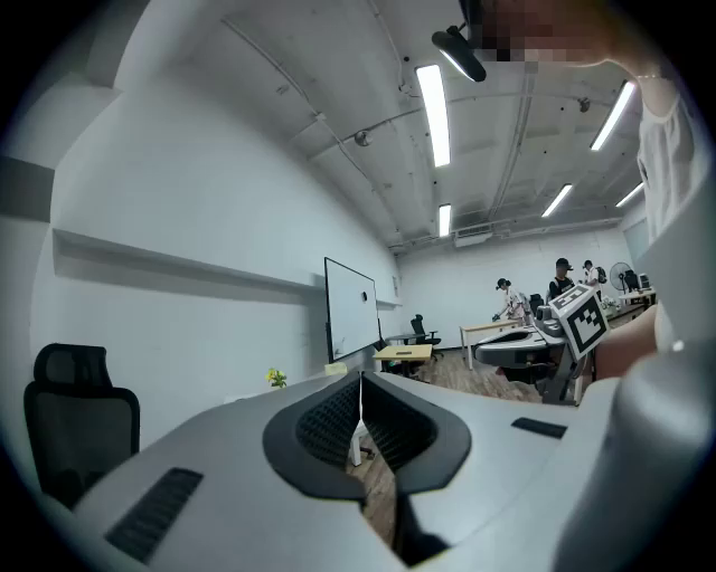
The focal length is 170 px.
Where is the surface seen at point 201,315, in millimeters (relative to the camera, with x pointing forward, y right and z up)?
(737, -879, -160)

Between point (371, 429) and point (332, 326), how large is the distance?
1339mm

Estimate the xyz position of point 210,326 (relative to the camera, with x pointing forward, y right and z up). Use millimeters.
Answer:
(773, -849, -228)

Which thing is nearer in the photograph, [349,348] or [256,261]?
[256,261]

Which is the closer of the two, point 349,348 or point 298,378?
point 298,378

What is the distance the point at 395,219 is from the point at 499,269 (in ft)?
11.450

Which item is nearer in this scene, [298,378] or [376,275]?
[298,378]

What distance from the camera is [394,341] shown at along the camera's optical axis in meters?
4.140

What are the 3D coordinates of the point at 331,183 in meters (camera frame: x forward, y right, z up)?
(2.235, -0.399, 1.526)

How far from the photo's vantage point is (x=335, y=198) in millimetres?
2265

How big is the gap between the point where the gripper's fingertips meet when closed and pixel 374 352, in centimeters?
308.9

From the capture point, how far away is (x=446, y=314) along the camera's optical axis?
4.609 m

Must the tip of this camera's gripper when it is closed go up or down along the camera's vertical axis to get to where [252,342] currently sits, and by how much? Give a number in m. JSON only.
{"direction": "down", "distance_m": 0.324}

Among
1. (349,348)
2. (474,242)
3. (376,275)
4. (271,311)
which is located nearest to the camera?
(271,311)

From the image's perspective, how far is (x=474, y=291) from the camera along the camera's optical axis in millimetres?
4376

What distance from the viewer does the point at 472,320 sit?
424.9 centimetres

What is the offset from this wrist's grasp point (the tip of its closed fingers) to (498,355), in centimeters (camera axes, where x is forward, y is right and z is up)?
(5.8, 16.8, -3.3)

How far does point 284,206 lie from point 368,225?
8.134ft

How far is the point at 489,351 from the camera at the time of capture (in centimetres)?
18.3

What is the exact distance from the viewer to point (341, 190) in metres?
2.544

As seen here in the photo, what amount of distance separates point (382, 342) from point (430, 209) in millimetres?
3064

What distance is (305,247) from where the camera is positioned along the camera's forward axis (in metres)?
1.499

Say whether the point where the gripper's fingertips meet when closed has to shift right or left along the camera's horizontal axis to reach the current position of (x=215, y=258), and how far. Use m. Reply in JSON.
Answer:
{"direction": "left", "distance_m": 0.772}

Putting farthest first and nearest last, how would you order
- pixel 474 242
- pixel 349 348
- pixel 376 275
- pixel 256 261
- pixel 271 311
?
1. pixel 474 242
2. pixel 376 275
3. pixel 349 348
4. pixel 271 311
5. pixel 256 261

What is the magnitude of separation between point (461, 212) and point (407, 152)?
261.1cm

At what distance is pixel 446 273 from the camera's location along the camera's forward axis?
15.902 ft

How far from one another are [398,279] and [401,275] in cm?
23.9
